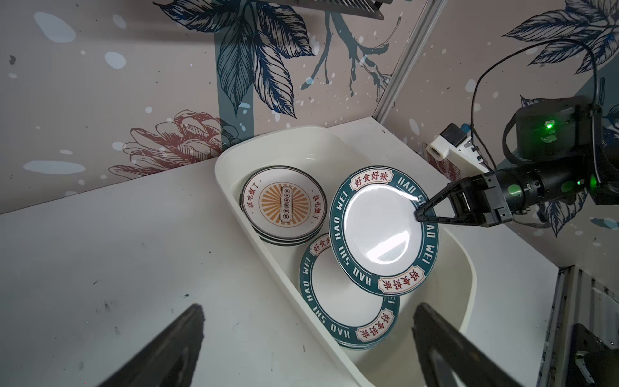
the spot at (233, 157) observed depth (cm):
43.2
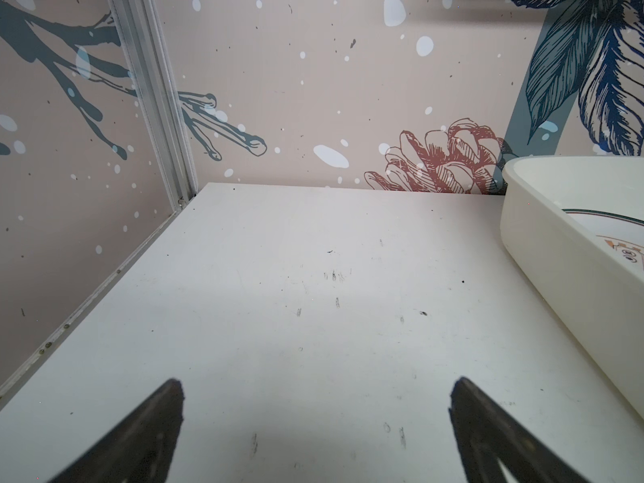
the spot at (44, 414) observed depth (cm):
18.7
